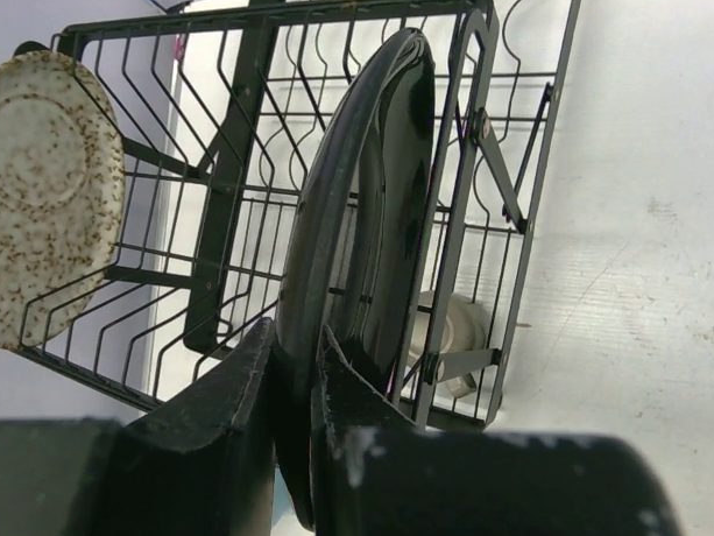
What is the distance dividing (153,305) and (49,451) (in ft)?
1.953

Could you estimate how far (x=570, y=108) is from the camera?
1.387ft

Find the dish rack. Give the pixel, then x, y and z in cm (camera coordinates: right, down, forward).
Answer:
(230,188), at (-12.5, -7.8, 48.6)

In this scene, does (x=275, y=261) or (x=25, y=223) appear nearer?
(x=25, y=223)

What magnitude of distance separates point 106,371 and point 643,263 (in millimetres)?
541

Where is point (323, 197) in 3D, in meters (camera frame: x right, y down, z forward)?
(-0.008, -0.016, 0.112)

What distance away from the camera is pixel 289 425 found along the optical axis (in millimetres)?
106

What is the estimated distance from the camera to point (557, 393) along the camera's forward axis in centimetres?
40.1

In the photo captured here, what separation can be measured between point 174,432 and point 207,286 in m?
0.425

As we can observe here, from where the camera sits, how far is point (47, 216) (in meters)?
0.291

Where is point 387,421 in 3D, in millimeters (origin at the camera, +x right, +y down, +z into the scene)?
(4, 24, 78)

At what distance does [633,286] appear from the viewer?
0.391m

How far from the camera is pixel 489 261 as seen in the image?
42.8 centimetres

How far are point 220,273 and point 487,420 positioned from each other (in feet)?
0.909

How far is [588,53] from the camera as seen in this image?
423 millimetres

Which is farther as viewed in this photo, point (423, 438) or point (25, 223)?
point (25, 223)

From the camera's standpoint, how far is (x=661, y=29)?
40.5cm

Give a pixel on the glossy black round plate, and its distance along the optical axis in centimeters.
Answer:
[369, 211], 16.3 centimeters

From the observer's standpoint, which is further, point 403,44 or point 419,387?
point 419,387
